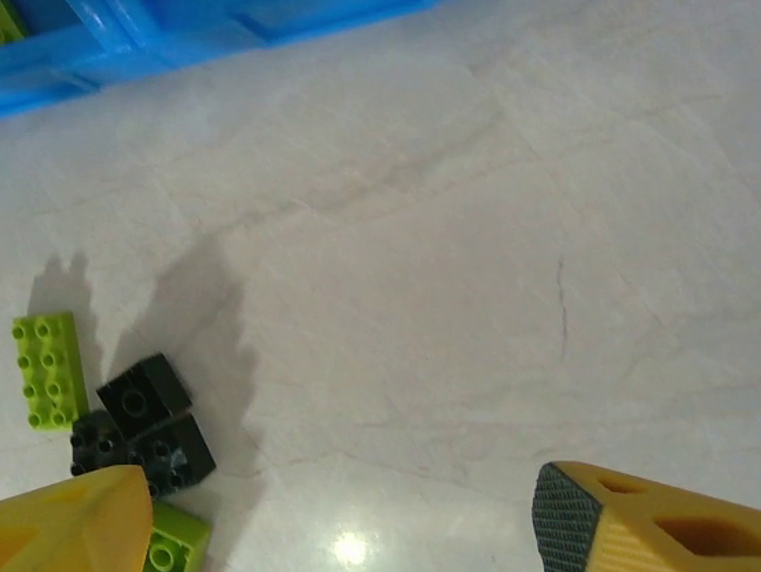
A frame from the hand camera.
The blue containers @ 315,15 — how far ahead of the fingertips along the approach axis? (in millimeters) 171 mm
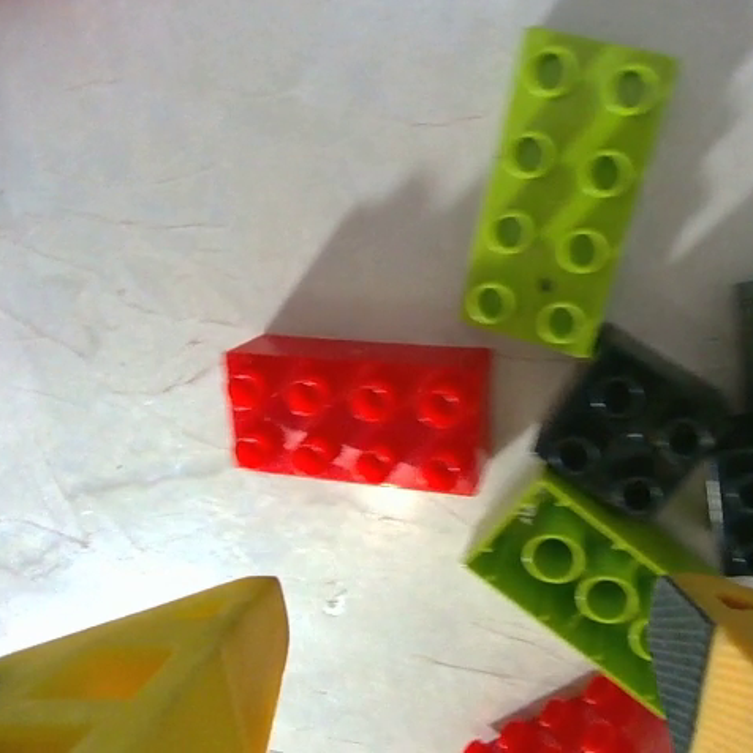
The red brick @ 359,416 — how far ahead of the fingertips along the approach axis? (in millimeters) 55 mm
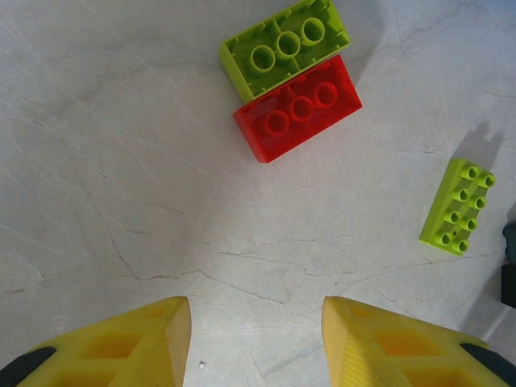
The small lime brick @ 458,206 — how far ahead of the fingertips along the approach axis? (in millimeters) 123 mm
